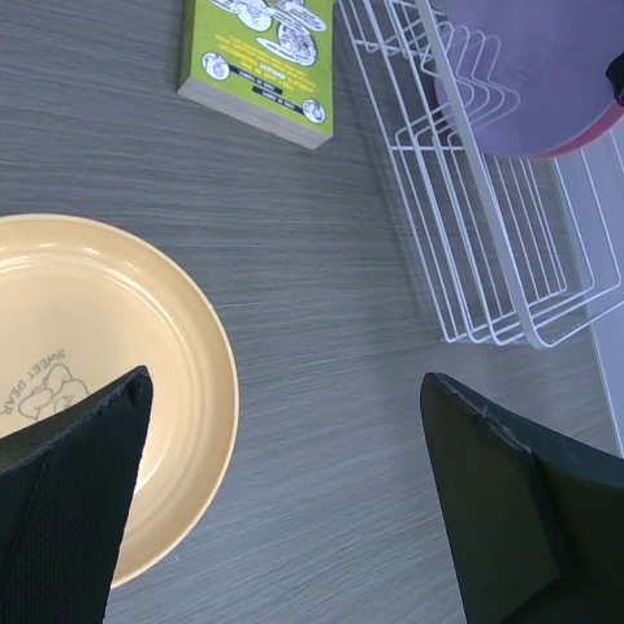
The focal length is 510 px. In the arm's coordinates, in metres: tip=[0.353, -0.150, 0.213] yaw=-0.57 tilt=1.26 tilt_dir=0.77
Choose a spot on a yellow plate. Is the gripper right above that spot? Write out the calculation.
Yellow plate: pixel (16, 315)
Where the gripper would land: (101, 427)
Offset right in the image ≈ -0.056 m
Offset up in the image ≈ 0.057 m
Image right, in the arm's axes = (cos(yaw), sin(yaw)) = (cos(-0.57), sin(-0.57)) = (0.842, -0.540)
Image up, in the arm's axes = (-sin(yaw), cos(yaw)) = (0.540, 0.842)
Move = offset right × image right + offset up × image up = -0.056 × (0.842, -0.540) + 0.057 × (0.540, 0.842) = (-0.016, 0.078) m
Target = tip + move = (0.353, -0.150) + (-0.016, 0.078) = (0.337, -0.072) m
Length of the move = √((-0.016)² + 0.078²) = 0.080 m
Lined up (within 0.02 m)? 0.080 ≥ 0.02, so no
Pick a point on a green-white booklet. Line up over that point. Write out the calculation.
Green-white booklet: pixel (255, 55)
Where the gripper would land: (101, 427)
Offset right in the image ≈ 0.075 m
Offset up in the image ≈ 0.292 m
Image right, in the arm's axes = (cos(yaw), sin(yaw)) = (cos(-0.57), sin(-0.57)) = (0.842, -0.540)
Image up, in the arm's axes = (-sin(yaw), cos(yaw)) = (0.540, 0.842)
Move = offset right × image right + offset up × image up = 0.075 × (0.842, -0.540) + 0.292 × (0.540, 0.842) = (0.221, 0.205) m
Target = tip + move = (0.353, -0.150) + (0.221, 0.205) = (0.574, 0.055) m
Length of the move = √(0.221² + 0.205²) = 0.301 m
Lined up before moving (within 0.02 m)? 0.301 ≥ 0.02, so no
